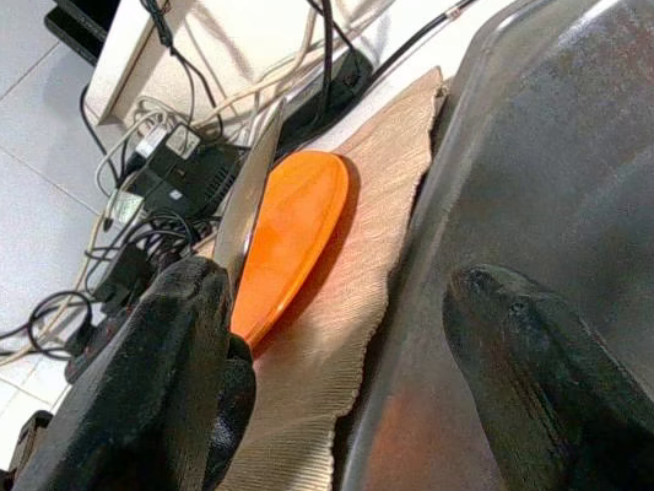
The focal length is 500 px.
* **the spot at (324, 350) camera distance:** 0.248 m
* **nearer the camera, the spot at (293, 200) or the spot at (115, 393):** The spot at (115, 393)
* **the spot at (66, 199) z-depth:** 0.799 m
